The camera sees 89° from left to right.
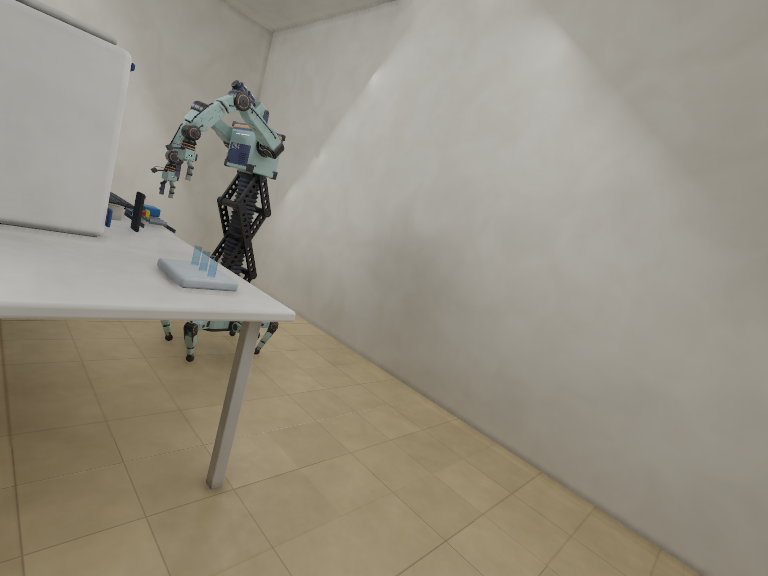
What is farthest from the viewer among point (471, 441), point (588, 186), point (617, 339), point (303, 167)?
point (303, 167)

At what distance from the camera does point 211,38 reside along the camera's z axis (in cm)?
436.9

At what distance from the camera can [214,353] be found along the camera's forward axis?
2.61 meters

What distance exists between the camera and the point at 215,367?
2420mm

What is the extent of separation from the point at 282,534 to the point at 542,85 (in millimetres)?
2736

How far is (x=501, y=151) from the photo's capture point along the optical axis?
8.536 ft

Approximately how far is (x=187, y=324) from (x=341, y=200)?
1.90 m

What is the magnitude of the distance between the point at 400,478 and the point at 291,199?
3233mm

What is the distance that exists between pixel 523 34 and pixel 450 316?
1.92 metres

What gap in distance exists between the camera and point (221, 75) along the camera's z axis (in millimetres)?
4550

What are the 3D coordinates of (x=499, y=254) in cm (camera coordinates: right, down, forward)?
(75.5, -21.9, 255.6)

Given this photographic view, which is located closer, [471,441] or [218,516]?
[218,516]

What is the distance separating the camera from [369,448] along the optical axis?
202.2 cm

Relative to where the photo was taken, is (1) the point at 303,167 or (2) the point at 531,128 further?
(1) the point at 303,167

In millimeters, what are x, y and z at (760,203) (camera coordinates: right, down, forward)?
(1666, -374, 1731)

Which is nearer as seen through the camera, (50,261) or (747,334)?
(50,261)

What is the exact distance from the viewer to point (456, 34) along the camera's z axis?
9.592 feet

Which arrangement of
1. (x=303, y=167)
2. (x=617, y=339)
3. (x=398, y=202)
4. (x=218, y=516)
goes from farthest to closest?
(x=303, y=167)
(x=398, y=202)
(x=617, y=339)
(x=218, y=516)

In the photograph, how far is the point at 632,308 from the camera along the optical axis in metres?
2.03

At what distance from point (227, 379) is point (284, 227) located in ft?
7.67

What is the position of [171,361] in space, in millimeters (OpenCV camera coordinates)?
(-1271, 440, 2340)

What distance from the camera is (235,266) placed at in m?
2.56

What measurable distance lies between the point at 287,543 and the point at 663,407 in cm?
181.3
